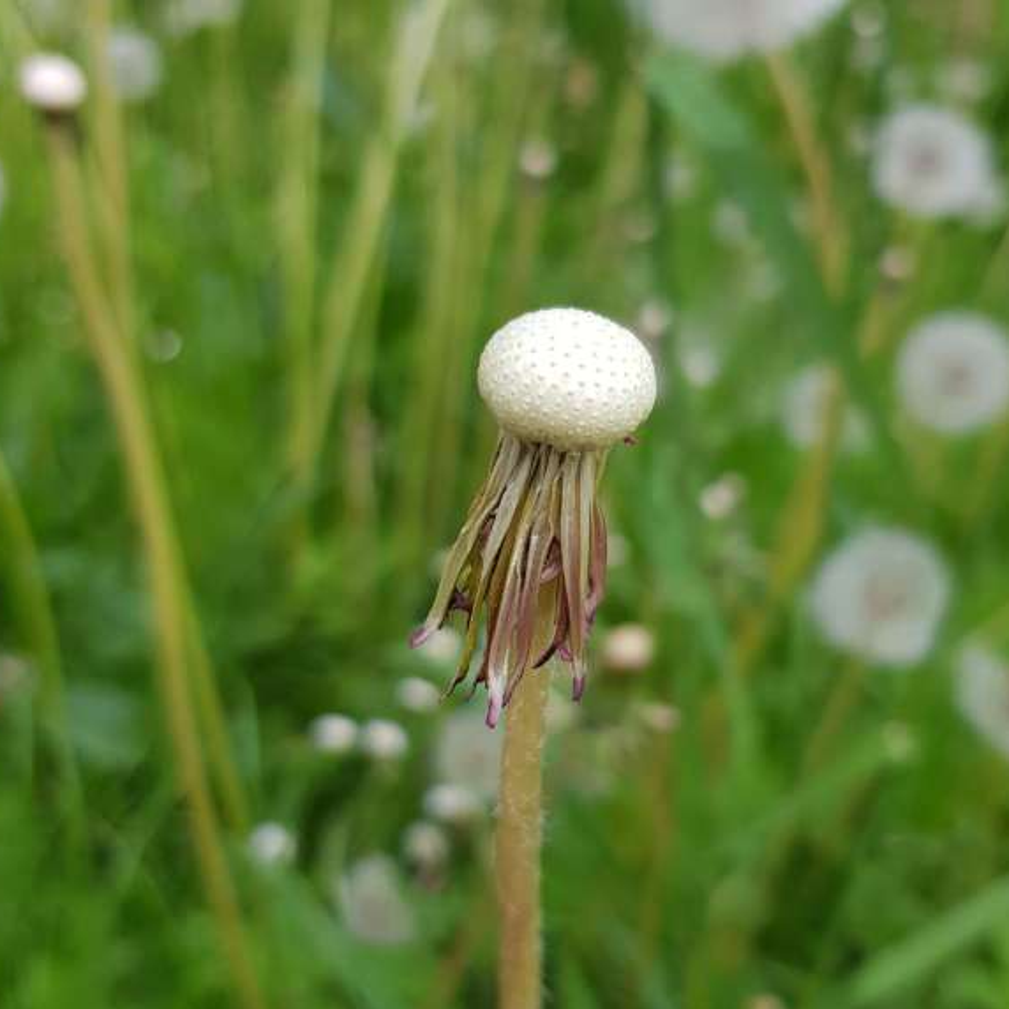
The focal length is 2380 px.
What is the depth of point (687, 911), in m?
0.628
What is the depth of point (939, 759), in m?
0.738
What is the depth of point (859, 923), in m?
0.655
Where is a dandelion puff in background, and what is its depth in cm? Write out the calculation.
Location: (881, 597)
Endpoints: (842, 650), (923, 538)
Apparent size = √((923 − 842)² + (650 − 538)²) = 138 px
Real size ≈ 3.9 cm
Depth = focal length × real size ÷ apparent size = 2380 × 3.9 ÷ 138 = 67.3 cm
